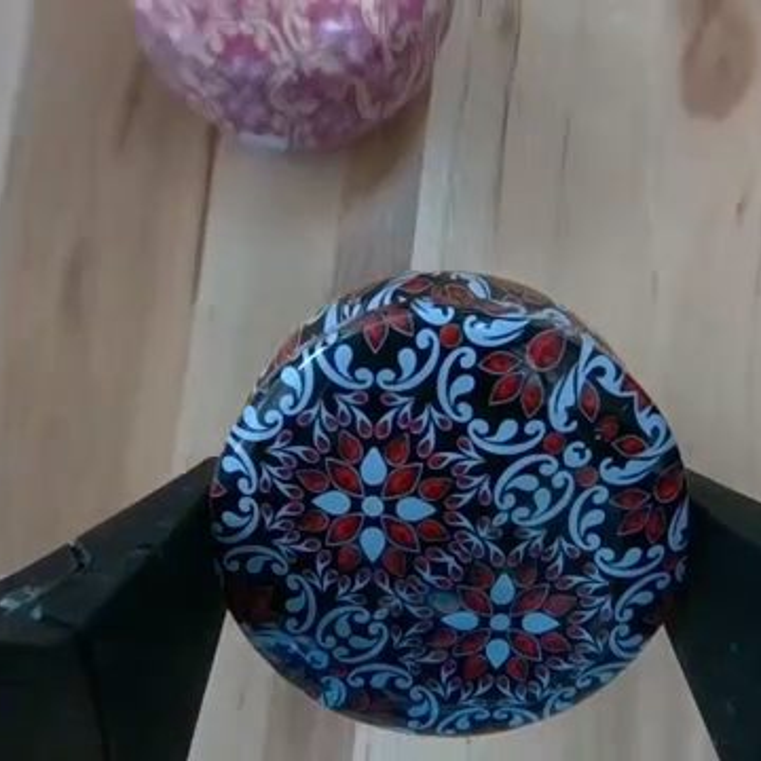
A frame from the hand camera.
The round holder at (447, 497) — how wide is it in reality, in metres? About 0.059m
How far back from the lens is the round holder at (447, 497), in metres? About 0.082m
